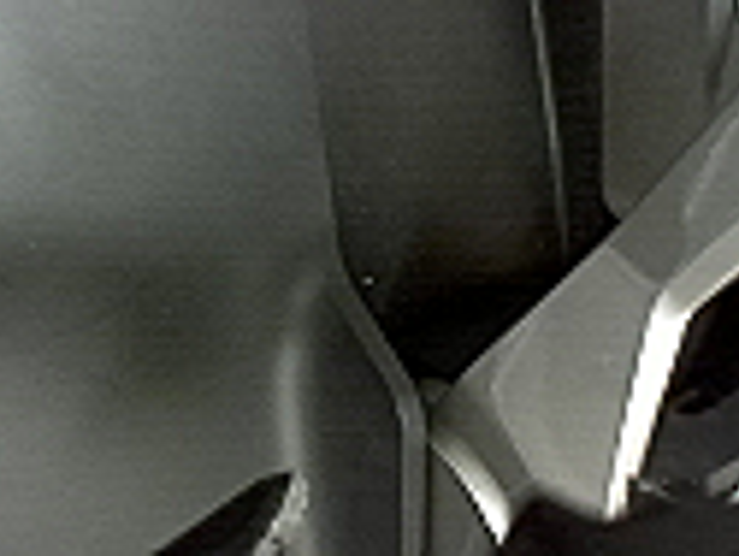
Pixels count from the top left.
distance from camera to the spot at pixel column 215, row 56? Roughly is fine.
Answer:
Approximately 19 cm.
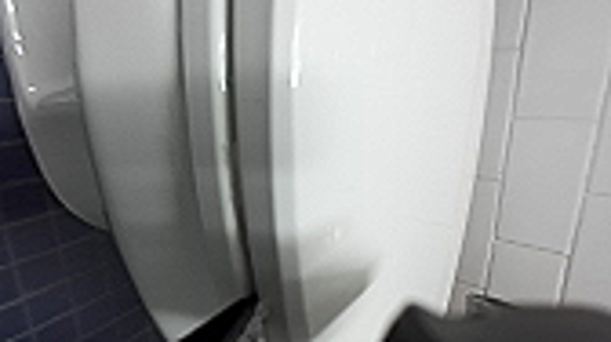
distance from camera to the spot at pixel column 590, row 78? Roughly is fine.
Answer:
Approximately 34 cm.
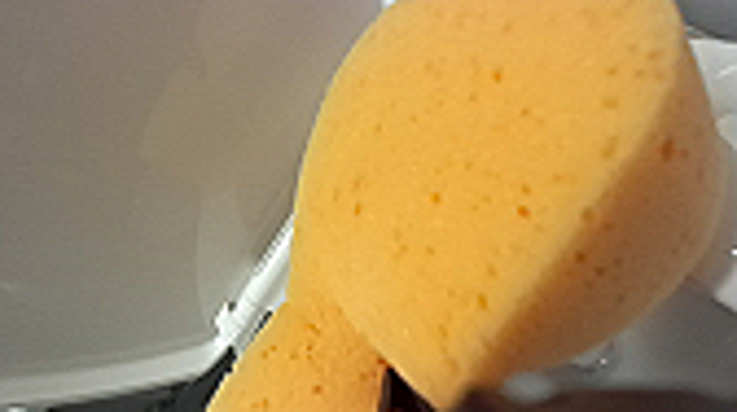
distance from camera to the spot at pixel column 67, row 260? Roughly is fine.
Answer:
Approximately 22 cm.
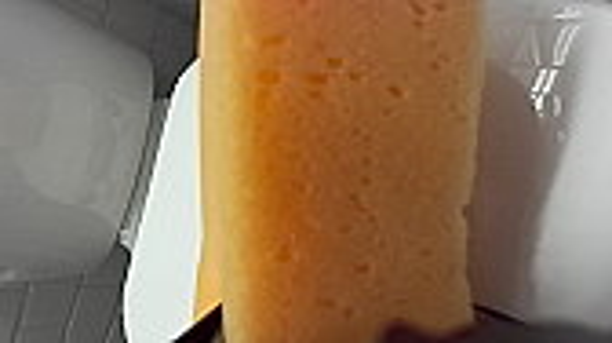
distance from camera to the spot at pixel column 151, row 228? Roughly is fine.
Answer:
Approximately 35 cm.
